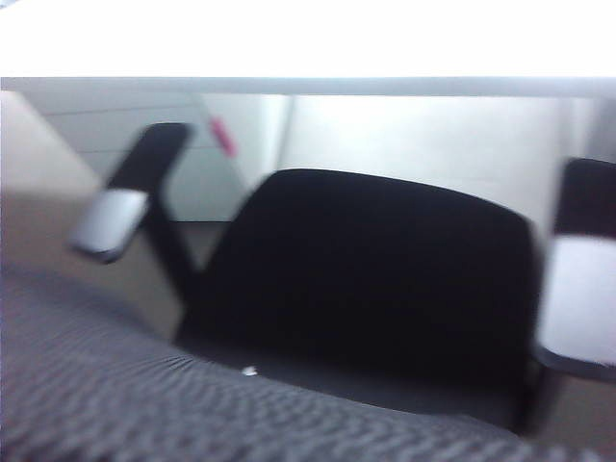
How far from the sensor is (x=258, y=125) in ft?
4.35

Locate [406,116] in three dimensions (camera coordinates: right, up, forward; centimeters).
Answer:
(30.8, 37.3, 144.9)

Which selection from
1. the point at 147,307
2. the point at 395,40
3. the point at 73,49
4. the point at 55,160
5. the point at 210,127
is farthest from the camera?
the point at 55,160

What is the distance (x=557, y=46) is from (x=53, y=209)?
164.6 cm

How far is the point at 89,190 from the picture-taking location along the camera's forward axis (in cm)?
159.5

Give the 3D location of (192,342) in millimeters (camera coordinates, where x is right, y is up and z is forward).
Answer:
(-176, -163, 636)

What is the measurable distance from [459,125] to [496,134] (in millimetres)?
113

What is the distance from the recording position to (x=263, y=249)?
2.269 feet

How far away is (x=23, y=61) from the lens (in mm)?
583

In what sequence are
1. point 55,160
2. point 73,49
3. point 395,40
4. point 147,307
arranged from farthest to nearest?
point 55,160 > point 147,307 > point 73,49 > point 395,40

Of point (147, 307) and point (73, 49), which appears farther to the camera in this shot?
point (147, 307)

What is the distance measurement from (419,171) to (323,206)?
2.312 feet

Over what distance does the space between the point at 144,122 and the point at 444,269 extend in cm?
72.0

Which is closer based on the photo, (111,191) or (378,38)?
(378,38)

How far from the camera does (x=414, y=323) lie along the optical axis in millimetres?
586

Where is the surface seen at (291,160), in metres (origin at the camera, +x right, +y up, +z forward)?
(-0.074, 0.229, 1.441)

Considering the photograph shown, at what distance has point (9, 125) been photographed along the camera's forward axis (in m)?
1.92

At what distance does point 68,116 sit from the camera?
0.99m

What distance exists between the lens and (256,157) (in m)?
1.31

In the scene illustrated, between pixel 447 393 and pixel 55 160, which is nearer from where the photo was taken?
pixel 447 393

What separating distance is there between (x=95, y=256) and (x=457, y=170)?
104.0cm

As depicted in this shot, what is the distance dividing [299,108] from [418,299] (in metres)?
1.12

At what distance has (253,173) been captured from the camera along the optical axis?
1296mm
